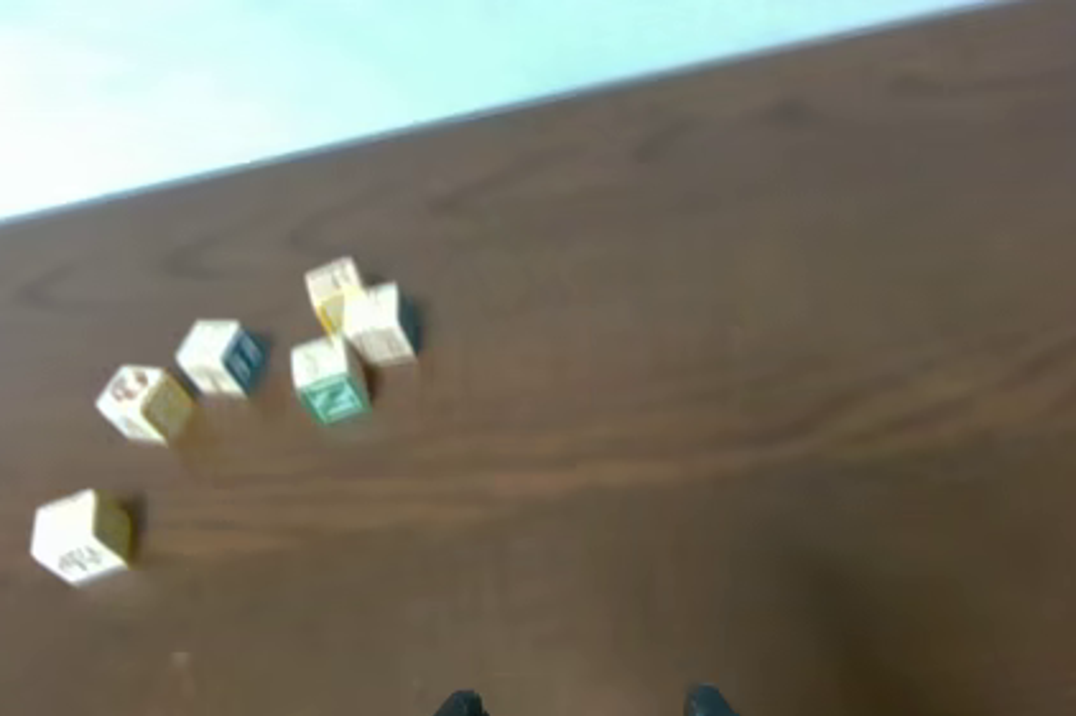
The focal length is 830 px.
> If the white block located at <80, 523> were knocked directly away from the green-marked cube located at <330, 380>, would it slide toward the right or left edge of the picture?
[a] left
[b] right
a
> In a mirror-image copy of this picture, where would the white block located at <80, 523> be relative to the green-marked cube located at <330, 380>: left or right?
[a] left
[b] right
b
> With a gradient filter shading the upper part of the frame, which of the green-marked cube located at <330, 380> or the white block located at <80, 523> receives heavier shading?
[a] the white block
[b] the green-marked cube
b
